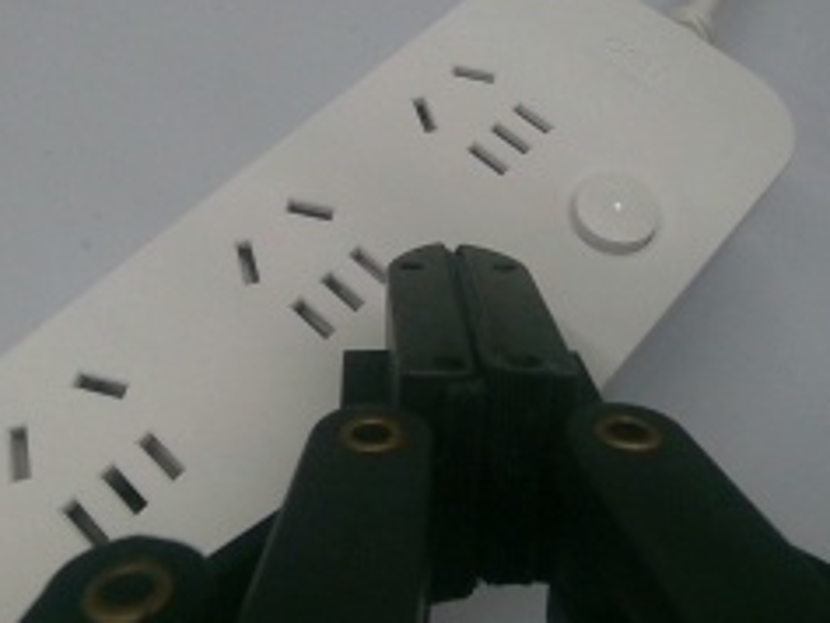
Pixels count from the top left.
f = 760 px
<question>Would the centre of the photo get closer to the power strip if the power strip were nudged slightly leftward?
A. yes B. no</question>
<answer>A. yes</answer>
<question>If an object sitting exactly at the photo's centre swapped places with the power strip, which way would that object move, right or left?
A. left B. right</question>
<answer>B. right</answer>
